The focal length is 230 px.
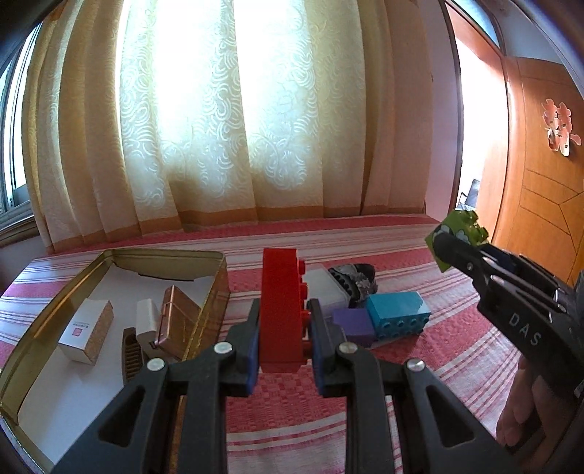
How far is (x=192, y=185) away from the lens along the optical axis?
0.408m

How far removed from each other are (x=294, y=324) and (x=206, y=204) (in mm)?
391

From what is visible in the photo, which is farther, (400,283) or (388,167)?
(388,167)

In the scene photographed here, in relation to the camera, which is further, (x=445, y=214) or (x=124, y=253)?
(x=445, y=214)

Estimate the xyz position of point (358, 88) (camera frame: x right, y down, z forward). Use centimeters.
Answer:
(15.6, -34.6, 36.7)

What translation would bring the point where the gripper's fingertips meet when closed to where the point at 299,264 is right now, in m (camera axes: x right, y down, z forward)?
(0.008, -0.026, -0.009)

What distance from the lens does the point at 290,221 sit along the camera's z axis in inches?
19.40

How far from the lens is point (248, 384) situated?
0.066 meters

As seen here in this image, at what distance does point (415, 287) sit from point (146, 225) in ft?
1.633

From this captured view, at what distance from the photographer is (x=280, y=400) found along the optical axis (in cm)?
14.5

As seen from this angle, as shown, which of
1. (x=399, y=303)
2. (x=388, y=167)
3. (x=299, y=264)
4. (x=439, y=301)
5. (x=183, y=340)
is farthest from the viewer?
(x=388, y=167)

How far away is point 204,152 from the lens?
0.372m

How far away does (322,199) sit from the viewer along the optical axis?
49.2 cm

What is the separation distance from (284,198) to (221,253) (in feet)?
0.836

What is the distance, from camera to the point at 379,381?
5.9 centimetres

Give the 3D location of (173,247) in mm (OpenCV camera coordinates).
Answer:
(-208, -4, 377)

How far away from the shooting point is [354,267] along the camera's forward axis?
268 millimetres

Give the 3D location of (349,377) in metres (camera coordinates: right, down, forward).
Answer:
(0.023, 0.045, 0.067)

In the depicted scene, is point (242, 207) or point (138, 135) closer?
point (138, 135)

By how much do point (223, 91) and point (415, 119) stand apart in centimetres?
46.4

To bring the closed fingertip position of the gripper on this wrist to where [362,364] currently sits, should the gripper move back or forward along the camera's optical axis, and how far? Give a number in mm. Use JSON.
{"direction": "back", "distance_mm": 63}

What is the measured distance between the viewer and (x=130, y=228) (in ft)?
1.274

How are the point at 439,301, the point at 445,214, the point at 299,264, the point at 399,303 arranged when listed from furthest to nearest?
1. the point at 445,214
2. the point at 439,301
3. the point at 399,303
4. the point at 299,264

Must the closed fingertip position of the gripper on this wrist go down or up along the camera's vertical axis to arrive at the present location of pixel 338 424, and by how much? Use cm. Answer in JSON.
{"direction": "down", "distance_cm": 9.4}

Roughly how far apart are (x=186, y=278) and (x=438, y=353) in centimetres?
31.2

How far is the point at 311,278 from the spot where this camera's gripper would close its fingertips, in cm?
13.4

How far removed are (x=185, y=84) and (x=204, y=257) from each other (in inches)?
13.28
